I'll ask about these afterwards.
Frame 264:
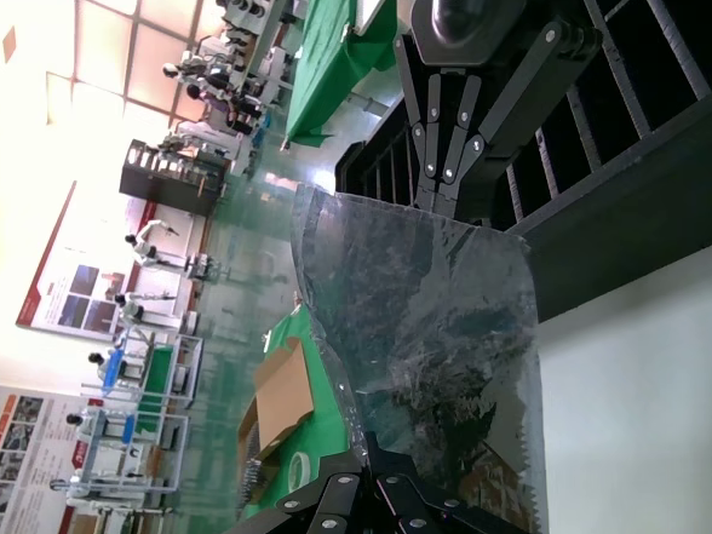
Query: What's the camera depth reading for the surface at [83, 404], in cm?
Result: 670
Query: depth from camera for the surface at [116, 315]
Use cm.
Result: 729
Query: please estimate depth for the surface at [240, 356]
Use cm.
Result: 479
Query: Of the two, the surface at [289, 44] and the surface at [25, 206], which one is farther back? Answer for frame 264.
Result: surface at [25, 206]
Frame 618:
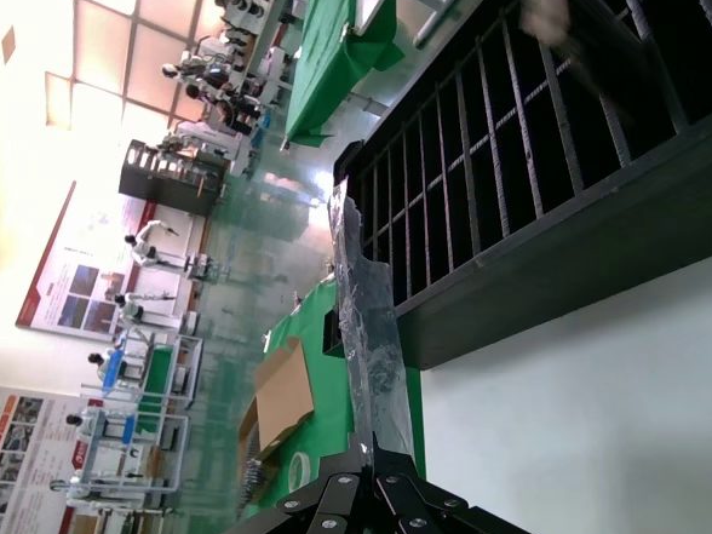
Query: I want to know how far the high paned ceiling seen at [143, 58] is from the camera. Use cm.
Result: 704
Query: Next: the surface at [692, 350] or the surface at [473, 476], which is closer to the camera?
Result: surface at [692, 350]
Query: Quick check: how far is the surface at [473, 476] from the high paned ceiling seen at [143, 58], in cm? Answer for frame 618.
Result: 802
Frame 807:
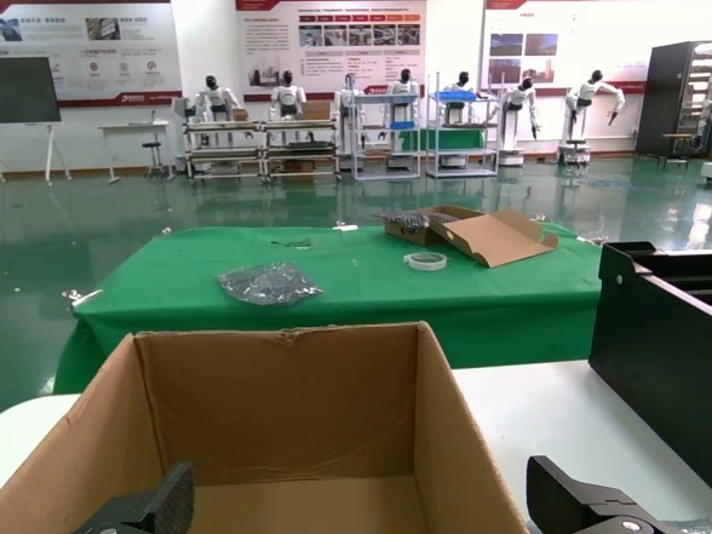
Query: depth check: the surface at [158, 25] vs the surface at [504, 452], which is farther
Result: surface at [158, 25]
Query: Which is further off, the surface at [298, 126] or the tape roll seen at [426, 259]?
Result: surface at [298, 126]
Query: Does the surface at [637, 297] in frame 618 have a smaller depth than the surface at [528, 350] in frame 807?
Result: Yes.
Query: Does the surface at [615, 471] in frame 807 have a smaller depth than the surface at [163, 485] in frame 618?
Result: Yes.
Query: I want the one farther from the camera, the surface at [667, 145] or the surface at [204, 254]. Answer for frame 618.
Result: surface at [204, 254]
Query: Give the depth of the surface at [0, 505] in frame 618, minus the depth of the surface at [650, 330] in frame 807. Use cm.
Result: 545
